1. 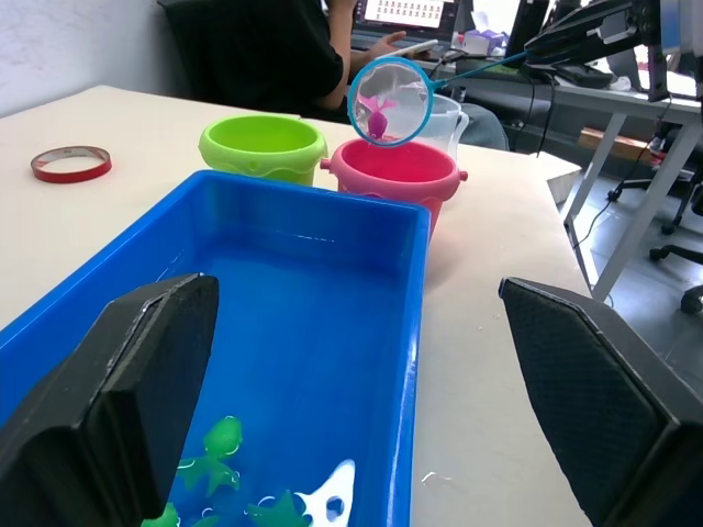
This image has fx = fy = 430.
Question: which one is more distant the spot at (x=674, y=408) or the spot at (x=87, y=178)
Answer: spot at (x=87, y=178)

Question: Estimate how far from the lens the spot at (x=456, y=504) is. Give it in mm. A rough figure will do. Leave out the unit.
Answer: 222

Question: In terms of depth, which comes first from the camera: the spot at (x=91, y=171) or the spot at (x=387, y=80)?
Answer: spot at (x=387, y=80)

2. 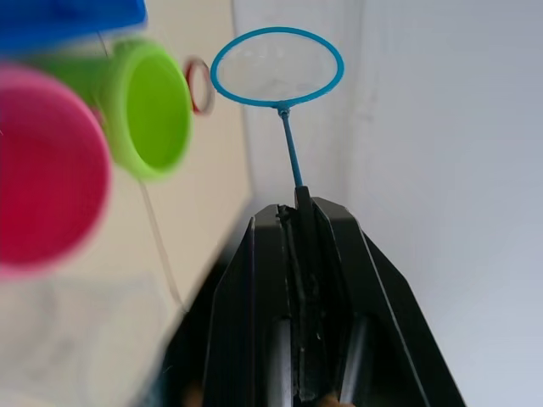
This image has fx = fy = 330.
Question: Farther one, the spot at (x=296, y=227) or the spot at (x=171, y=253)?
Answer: spot at (x=171, y=253)

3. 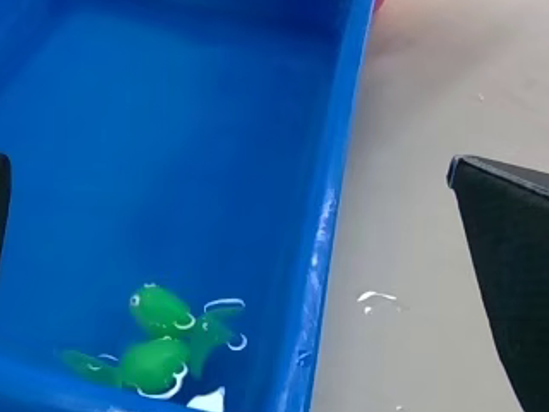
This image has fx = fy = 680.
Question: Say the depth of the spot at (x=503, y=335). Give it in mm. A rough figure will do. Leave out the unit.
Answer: 89

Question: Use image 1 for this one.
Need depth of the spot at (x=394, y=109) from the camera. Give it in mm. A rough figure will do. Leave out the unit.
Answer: 392

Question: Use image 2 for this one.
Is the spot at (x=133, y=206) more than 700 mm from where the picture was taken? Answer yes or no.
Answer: No

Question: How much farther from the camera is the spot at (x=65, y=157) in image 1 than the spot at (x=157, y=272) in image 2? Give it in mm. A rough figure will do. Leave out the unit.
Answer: 91

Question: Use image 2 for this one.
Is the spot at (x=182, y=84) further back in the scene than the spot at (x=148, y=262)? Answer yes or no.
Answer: No

